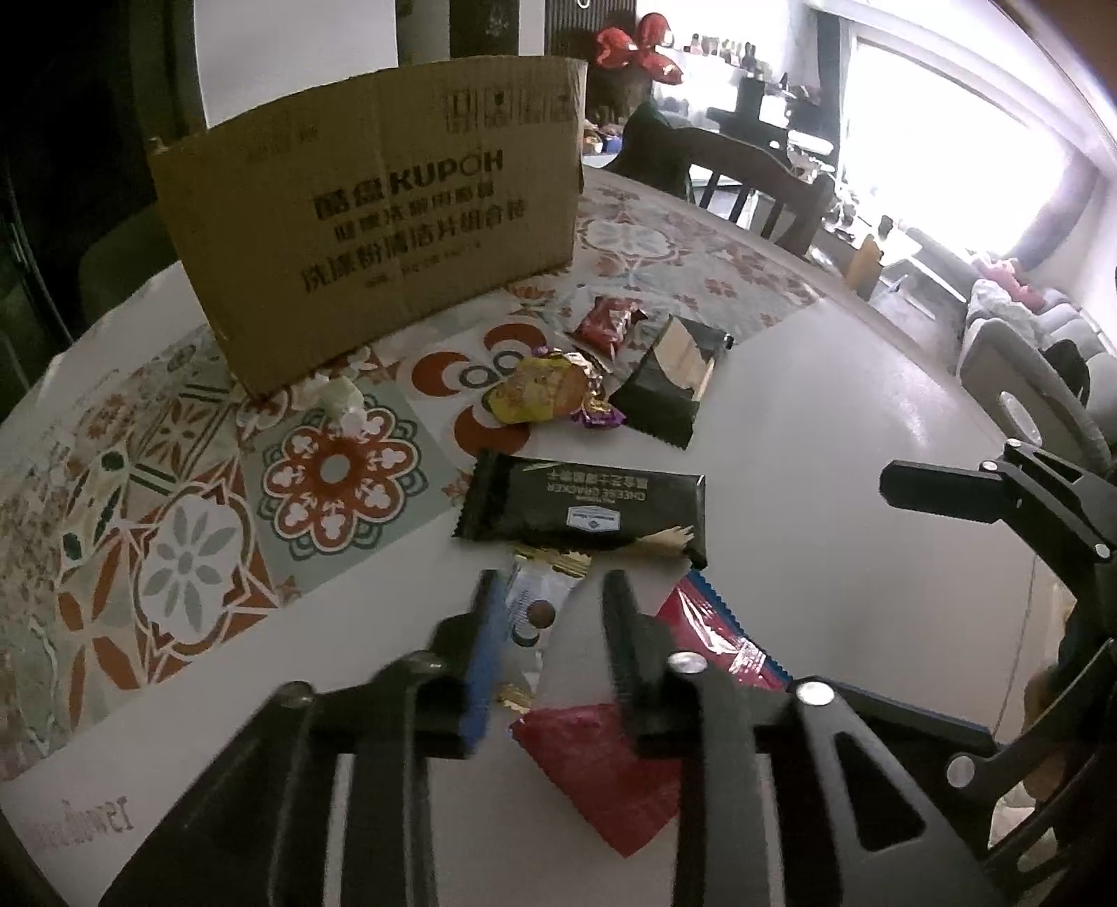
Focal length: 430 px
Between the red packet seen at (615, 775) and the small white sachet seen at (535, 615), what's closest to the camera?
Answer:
The red packet.
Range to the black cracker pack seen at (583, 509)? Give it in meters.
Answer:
Approximately 0.152 m.
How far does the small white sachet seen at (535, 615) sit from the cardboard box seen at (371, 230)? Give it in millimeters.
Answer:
Approximately 188 mm.
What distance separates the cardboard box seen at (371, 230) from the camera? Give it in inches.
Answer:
Approximately 6.7 in.
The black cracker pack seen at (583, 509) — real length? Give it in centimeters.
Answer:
Approximately 9.0 cm.
